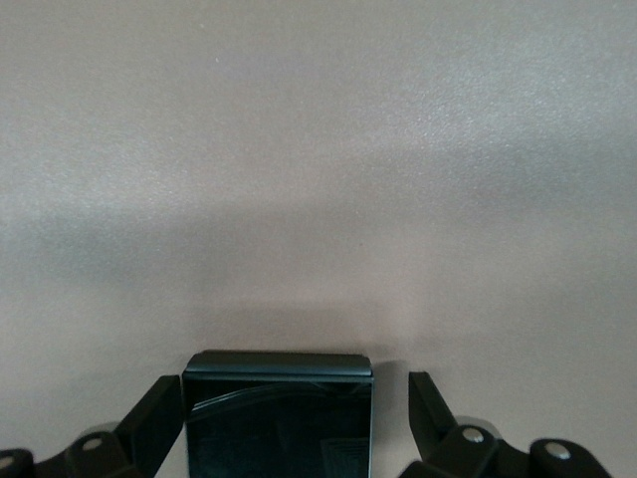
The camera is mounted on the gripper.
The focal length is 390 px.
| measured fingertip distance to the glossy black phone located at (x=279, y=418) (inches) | 0.9 |
